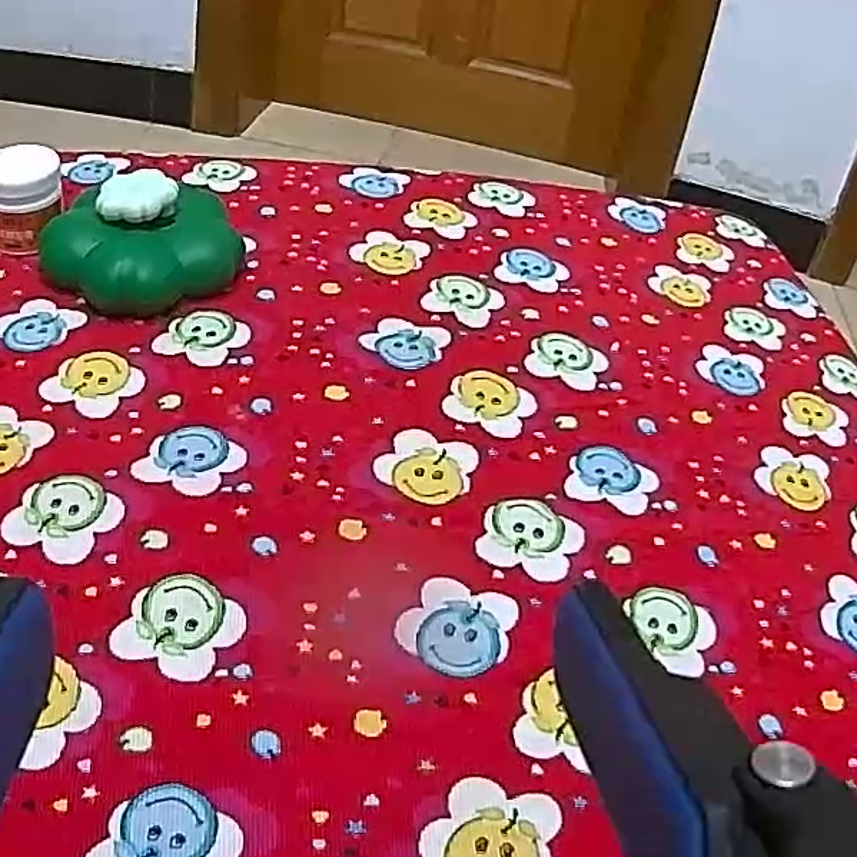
Query: If you had to point to where the green flower-shaped box at <168, 246> isn't, would you point right or left of centre?
Result: Right
Query: If the image were rotated by four quarter turns, would the small white-lidded jar at <17, 175> sit on the left or right?
Result: Left
Query: If this photo were flipped top to bottom, which half would the green flower-shaped box at <168, 246> appear in, right or left?
Result: Left
